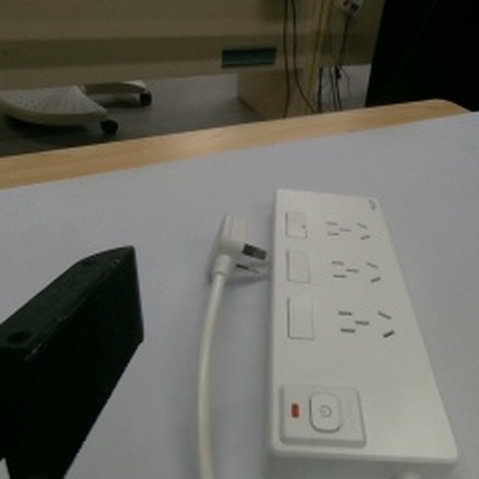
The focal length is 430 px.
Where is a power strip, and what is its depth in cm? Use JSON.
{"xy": [354, 398], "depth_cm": 20.6}
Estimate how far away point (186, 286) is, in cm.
28.7
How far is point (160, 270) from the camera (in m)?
0.295
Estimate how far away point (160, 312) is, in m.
0.267
